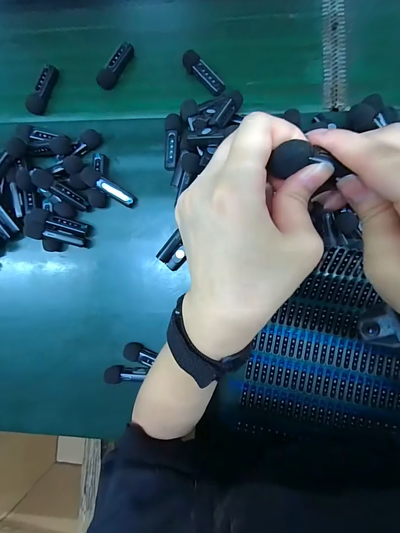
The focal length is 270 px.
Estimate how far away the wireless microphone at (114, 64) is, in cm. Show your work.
Opposite edges: (132, 45), (100, 87)
True span across the line of sight ≈ 6.7 cm
Apparent span = √((132 - 100)² + (87 - 45)²) = 53 px
Depth = focal length × true span / apparent span = 270 × 6.7 / 53 = 34.1 cm
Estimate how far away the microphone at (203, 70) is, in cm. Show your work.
Opposite edges: (184, 52), (221, 94)
True span across the line of sight ≈ 6.8 cm
Apparent span = √((221 - 184)² + (94 - 52)²) = 56 px
Depth = focal length × true span / apparent span = 270 × 6.8 / 56 = 32.8 cm
